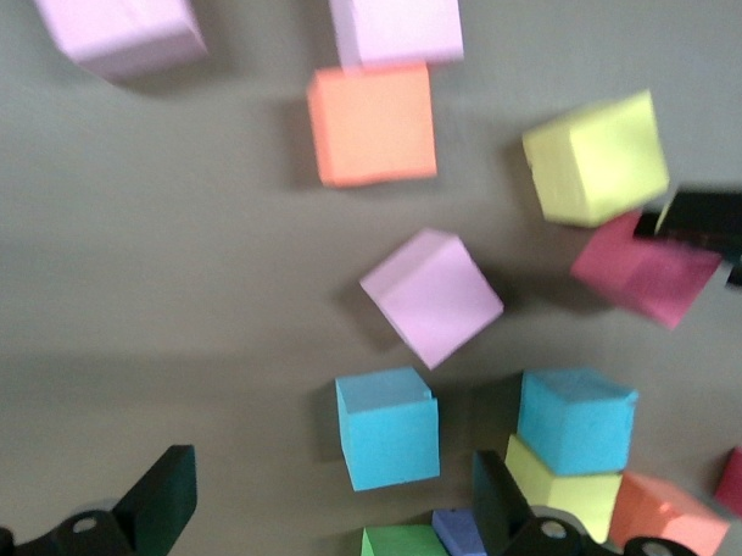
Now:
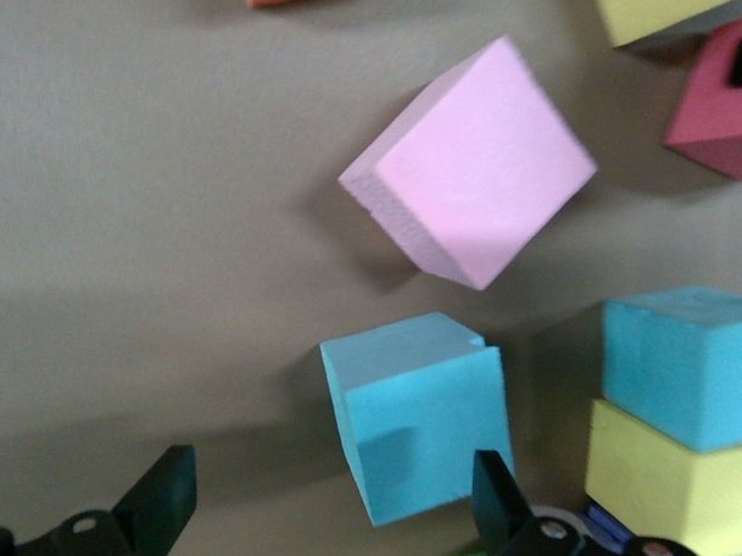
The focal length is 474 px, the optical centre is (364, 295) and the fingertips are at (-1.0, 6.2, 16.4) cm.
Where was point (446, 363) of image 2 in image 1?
[407, 405]
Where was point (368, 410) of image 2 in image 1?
[359, 426]
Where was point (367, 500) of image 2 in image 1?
[352, 475]
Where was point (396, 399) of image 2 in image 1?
[376, 422]
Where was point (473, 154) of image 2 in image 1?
[433, 297]
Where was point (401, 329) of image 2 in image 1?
[386, 377]
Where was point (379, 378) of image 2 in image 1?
[366, 408]
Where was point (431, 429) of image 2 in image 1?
[395, 442]
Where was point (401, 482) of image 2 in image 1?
[374, 469]
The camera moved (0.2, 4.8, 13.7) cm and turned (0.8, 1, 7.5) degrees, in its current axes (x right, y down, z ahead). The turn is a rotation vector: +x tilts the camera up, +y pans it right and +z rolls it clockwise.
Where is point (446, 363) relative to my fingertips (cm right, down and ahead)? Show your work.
In image 1: (407, 405)
Lens distortion: small
With the camera's turn undone = (407, 405) rotated by (-0.8, -1, -7.5) degrees = (413, 406)
Shift in y = 406 - 363 = 43 px
Pixels from centre = 406 - 295 = 111 px
Depth = (focal length * move down - pixels from centre * move ahead) / shift = (474 * 4.8 - 111 * 13.7) / 43 = (2275.2 - 1520.7) / 43 = 754.5 / 43 = 17.5 cm
Right of the camera = (x - centre x) * depth / focal length = (446 - 364) * 17.5 / 474 = 3.0 cm
Down from the camera = (y - centre y) * depth / focal length = (363 - 295) * 17.5 / 474 = 2.5 cm
From the fingertips = (right, down, depth) - fingertips = (3.0, 2.5, 17.5) - (-1.0, 6.2, 16.4) = (4.0, -3.7, 1.1) cm
Between the fingers? no
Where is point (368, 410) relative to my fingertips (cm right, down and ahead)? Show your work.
In image 1: (359, 426)
Lens distortion: small
With the camera's turn undone = (359, 426) rotated by (-0.8, -1, -7.5) degrees = (368, 433)
Shift in y = 433 - 410 = 23 px
Pixels from centre = 433 - 295 = 138 px
Depth = (focal length * move down - pixels from centre * move ahead) / shift = (474 * 4.8 - 138 * 13.7) / 23 = (2275.2 - 1890.6) / 23 = 384.6 / 23 = 16.7 cm
Right of the camera = (x - centre x) * depth / focal length = (368 - 364) * 16.7 / 474 = 0.1 cm
Down from the camera = (y - centre y) * depth / focal length = (410 - 295) * 16.7 / 474 = 4.1 cm
From the fingertips = (right, down, depth) - fingertips = (0.1, 4.1, 16.7) - (-1.0, 6.2, 16.4) = (1.1, -2.1, 0.3) cm
Between the fingers? no
